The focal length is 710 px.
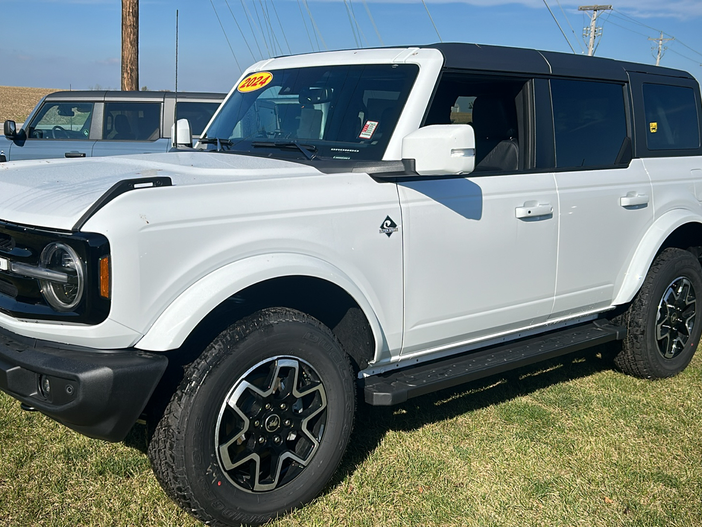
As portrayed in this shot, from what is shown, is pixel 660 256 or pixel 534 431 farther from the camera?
pixel 660 256

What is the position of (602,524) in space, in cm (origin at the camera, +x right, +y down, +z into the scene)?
(113, 117, 321)

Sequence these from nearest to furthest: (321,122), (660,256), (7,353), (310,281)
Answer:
(7,353) < (310,281) < (321,122) < (660,256)

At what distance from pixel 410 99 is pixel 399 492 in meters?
1.94

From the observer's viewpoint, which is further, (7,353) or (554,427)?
(554,427)

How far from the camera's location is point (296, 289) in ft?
10.8

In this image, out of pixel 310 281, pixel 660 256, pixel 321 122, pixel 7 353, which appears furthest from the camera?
pixel 660 256

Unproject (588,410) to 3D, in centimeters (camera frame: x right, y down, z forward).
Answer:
(149, 93, 450)

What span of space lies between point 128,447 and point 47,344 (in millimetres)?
1253

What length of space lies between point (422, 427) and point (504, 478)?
2.24 ft

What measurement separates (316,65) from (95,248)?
7.12 feet

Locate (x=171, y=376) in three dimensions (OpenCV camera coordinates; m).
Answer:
(-0.75, 0.47, 2.93)

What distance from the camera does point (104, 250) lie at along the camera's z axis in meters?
2.48

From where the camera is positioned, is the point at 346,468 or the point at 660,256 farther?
the point at 660,256

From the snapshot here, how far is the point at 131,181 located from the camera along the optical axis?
264 centimetres

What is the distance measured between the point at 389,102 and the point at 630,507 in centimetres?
229

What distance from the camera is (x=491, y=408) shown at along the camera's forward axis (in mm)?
4473

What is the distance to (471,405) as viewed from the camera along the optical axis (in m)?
4.51

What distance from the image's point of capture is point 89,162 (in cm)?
360

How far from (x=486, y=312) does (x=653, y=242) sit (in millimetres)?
1572

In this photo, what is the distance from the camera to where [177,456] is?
272 centimetres

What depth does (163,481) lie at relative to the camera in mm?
2787

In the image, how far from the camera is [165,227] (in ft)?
8.57
